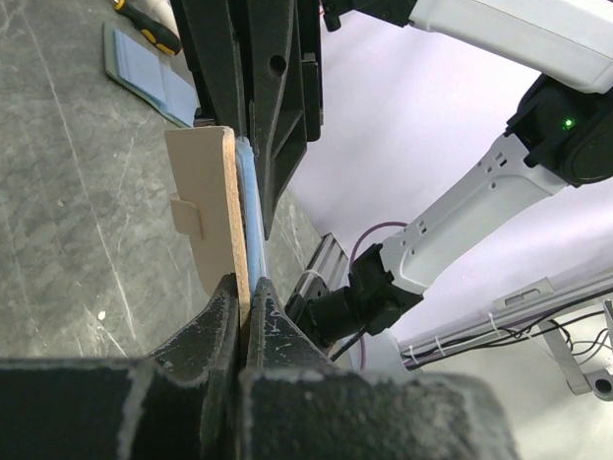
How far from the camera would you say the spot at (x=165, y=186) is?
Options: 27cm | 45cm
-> 45cm
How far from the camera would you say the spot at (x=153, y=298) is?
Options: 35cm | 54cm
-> 35cm
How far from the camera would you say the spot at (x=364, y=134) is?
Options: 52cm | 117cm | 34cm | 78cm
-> 78cm
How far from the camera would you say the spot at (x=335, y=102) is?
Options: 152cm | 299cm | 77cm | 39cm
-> 77cm
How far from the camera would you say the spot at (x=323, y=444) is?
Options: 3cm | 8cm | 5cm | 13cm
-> 3cm
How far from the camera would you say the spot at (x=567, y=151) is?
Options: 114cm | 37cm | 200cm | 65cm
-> 37cm
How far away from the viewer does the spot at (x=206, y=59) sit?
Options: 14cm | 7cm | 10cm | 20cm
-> 20cm
